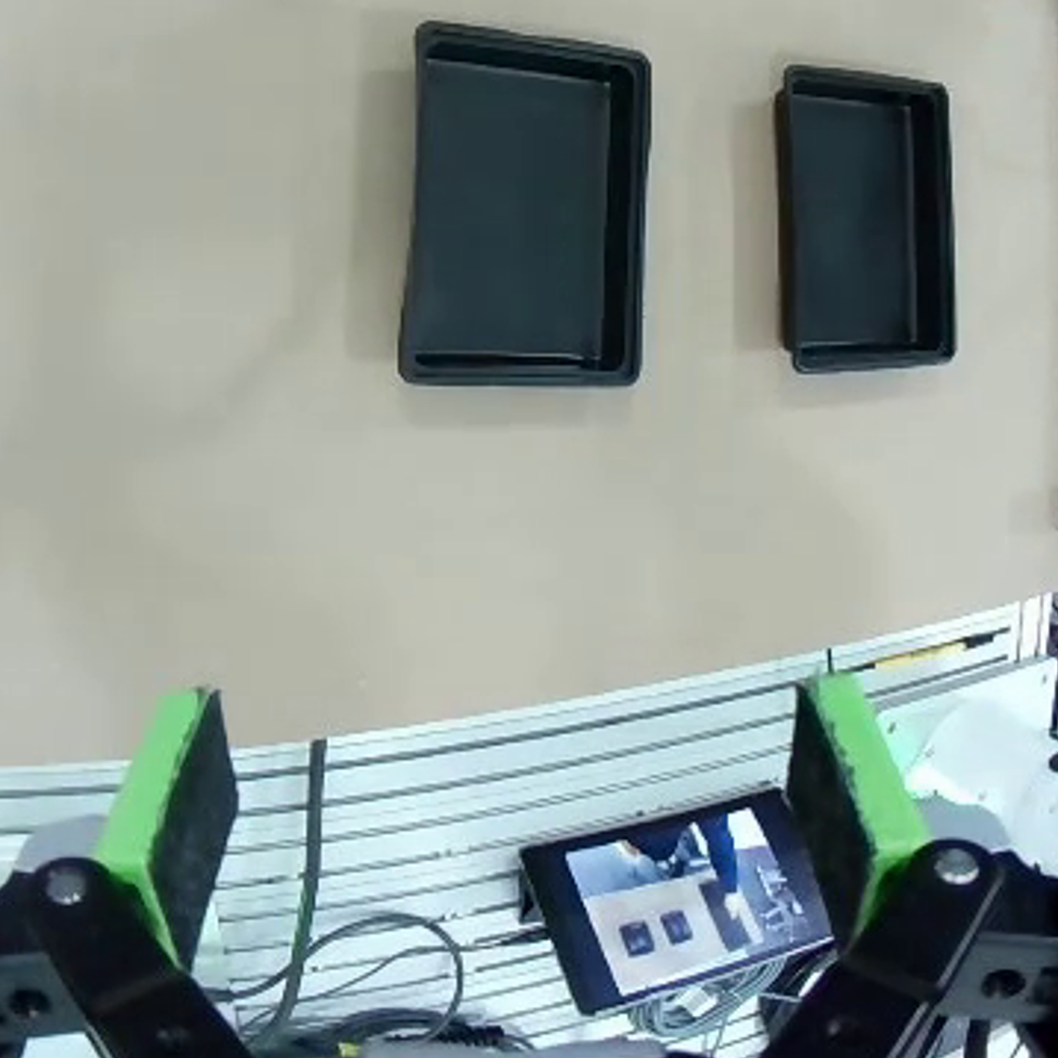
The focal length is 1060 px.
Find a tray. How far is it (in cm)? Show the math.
Location: (531, 122)
Opposite edges: (517, 384), (531, 39)
Apparent span = √((531 − 517)² + (384 − 39)²) = 345 px
Actual span ≈ 18.8 cm
Distance = focal length × actual span / apparent span = 1060 × 18.8 / 345 = 57.8 cm
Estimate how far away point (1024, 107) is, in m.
0.726
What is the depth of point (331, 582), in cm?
57.1
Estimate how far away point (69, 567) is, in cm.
52.0
